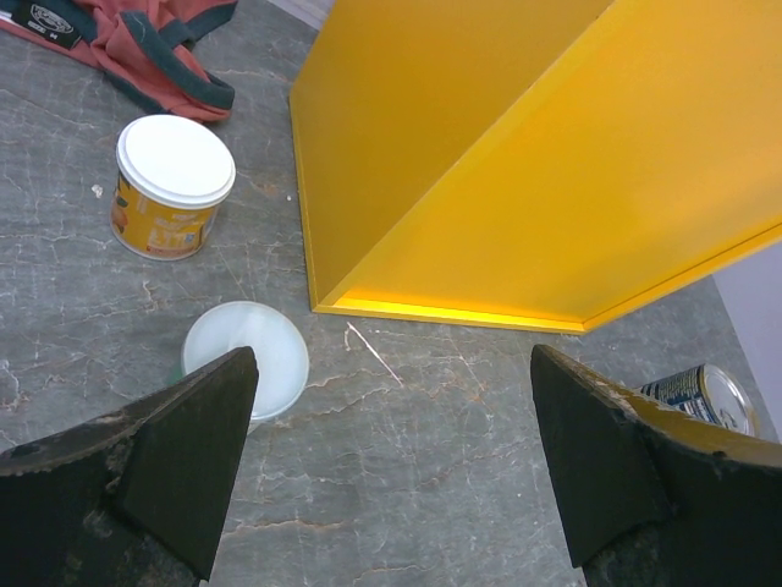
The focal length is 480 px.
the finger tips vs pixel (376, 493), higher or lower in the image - higher
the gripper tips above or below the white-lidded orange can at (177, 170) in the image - below
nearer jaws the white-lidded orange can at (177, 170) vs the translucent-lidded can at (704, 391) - the white-lidded orange can
